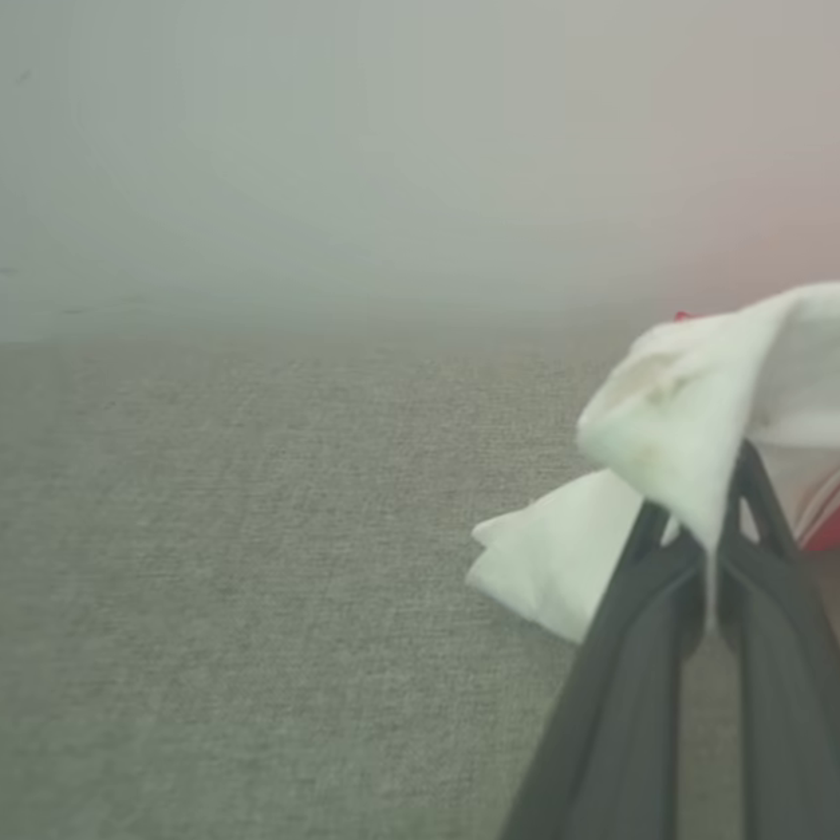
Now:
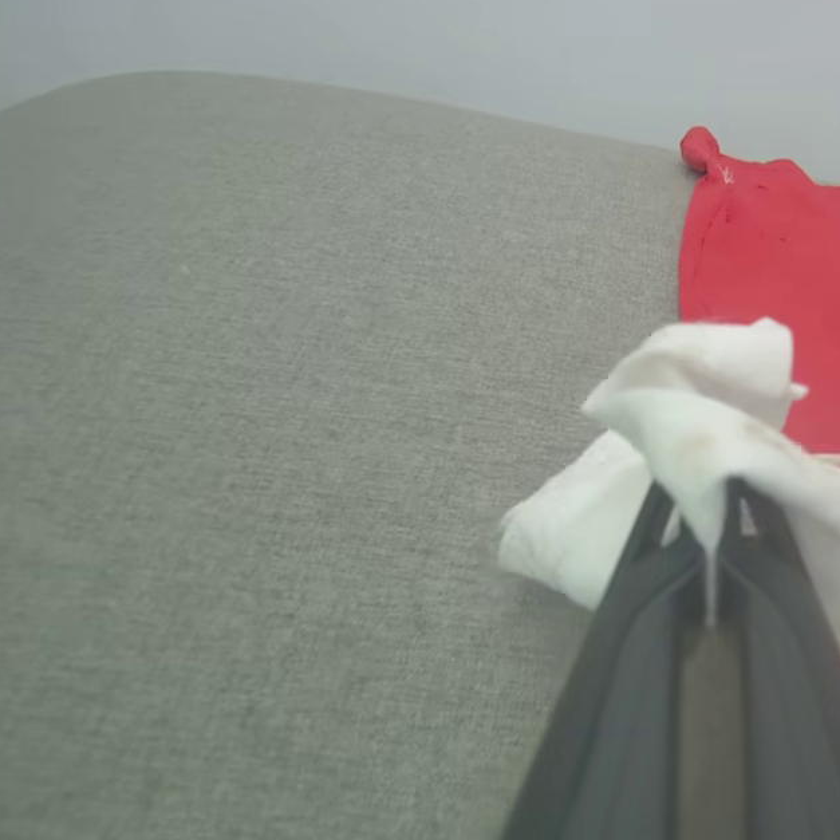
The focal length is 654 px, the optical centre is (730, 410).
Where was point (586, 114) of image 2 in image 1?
[565, 275]
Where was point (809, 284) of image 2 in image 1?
out of view
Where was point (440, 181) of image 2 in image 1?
[233, 774]
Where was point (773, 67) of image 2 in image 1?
out of view
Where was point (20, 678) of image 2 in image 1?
out of view
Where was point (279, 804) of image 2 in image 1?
out of view
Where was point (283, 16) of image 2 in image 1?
[87, 181]
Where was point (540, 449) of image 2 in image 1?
out of view
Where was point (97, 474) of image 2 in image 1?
out of view
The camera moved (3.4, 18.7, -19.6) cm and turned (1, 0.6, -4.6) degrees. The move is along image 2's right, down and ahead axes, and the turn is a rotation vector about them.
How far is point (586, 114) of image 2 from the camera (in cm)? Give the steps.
Same point in image 1: (565, 275)
Lens distortion: small
Corrected for the turn = (565, 275) rotated by (-1, -0.6, 4.6) degrees = (569, 273)
Disparity in y = 273 − 114 = 159 px
Pixels from centre = 273 − 410 = -137 px
Depth = (focal length × move down − pixels from centre × move ahead) ÷ disparity = (654 × 18.7 − (-137) × (-19.6)) ÷ 159 = (12229.8 − 2685.2) ÷ 159 = 9544.6 ÷ 159 = 60.0 cm
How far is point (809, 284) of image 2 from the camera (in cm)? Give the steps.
Same point in image 1: out of view, so can't triangulate
Estimated depth ≈ 32.0 cm
